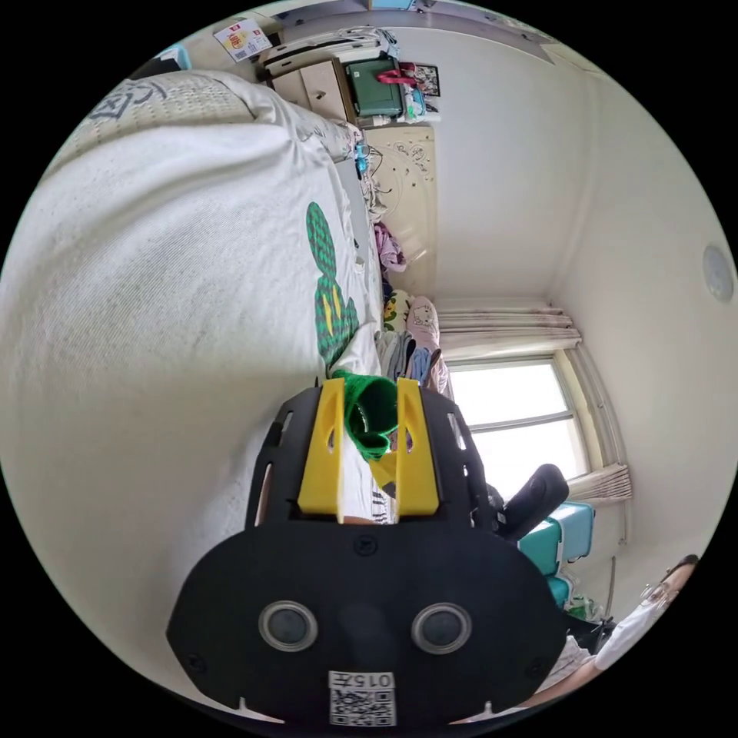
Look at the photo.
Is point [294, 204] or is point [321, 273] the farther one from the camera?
point [321, 273]
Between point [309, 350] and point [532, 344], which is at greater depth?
point [532, 344]
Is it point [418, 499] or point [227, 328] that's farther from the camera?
point [227, 328]
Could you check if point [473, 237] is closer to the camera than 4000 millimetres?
yes
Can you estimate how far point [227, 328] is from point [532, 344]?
2865 millimetres
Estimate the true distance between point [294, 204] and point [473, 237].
2560 millimetres
